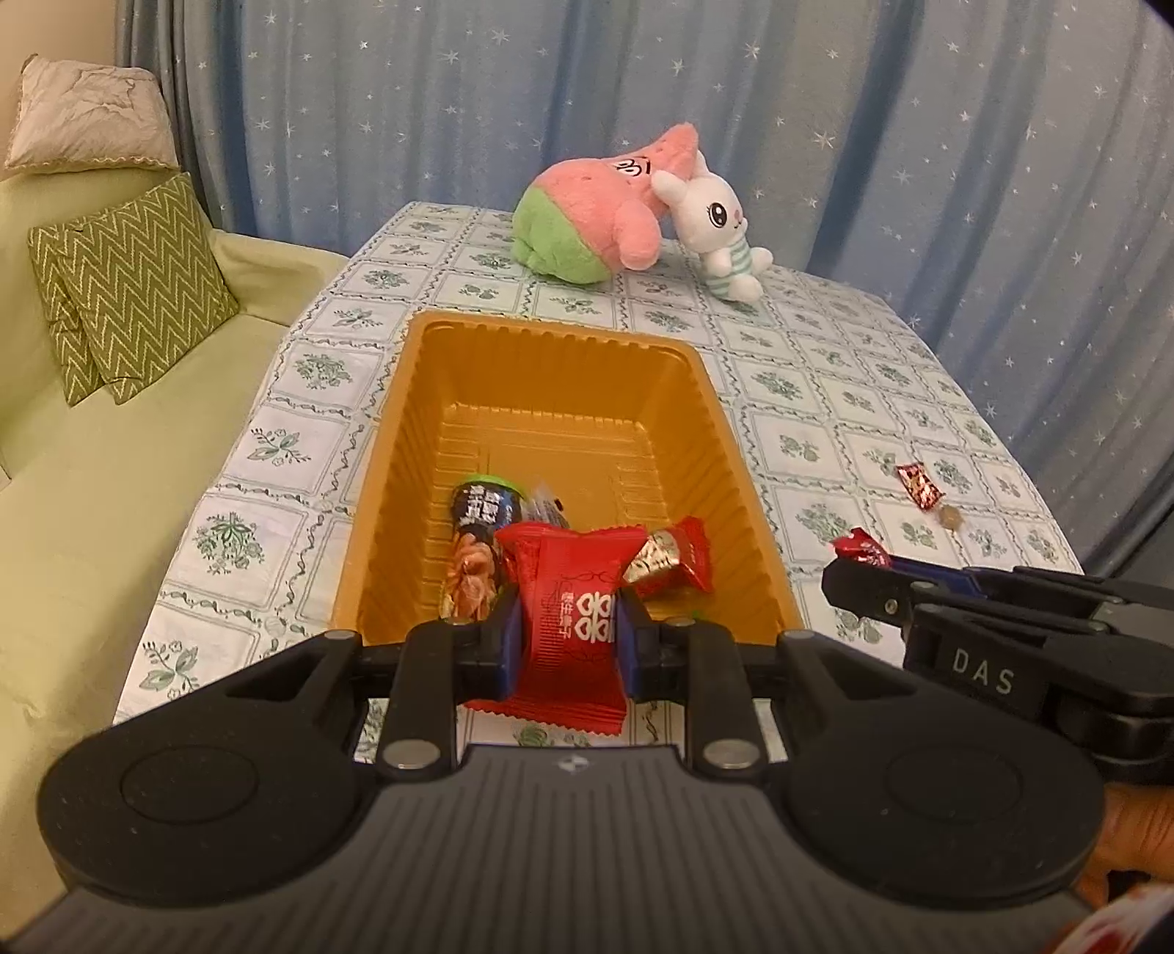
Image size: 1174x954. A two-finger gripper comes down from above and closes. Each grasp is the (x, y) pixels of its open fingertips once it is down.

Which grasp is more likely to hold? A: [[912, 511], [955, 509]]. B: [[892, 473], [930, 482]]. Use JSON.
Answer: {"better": "B", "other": "slips"}

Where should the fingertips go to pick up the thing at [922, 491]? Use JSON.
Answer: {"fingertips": [[894, 460], [944, 512]]}

